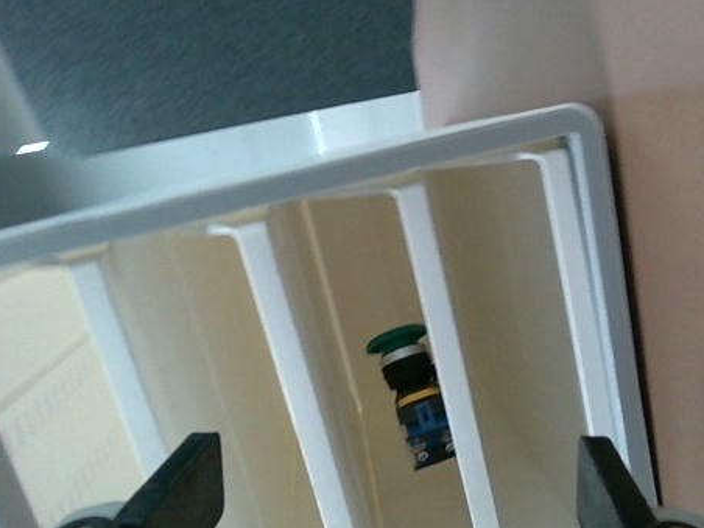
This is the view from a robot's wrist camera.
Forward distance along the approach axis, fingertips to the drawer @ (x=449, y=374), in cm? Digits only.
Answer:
10.5
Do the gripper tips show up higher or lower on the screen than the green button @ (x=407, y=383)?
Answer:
lower
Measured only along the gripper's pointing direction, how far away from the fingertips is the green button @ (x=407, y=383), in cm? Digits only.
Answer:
17.4
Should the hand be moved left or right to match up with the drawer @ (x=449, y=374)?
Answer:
right
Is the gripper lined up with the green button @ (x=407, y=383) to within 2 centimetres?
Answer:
nope
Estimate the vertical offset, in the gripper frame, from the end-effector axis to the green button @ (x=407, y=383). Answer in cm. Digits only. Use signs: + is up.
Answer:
-3.4
